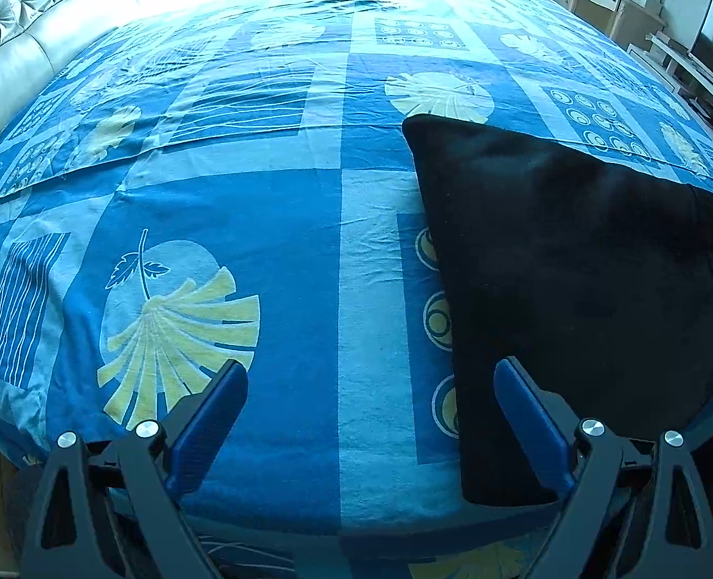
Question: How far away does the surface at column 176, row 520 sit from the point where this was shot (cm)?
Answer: About 4.3 cm from the camera.

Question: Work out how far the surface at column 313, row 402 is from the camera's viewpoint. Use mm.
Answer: Roughly 162 mm.

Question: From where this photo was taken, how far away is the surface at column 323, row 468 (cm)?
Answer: 14.6 cm or so.

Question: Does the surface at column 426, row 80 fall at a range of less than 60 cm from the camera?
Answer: Yes.

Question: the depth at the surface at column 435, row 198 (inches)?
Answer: It's 7.3 in away.

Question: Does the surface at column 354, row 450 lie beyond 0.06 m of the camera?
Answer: Yes.

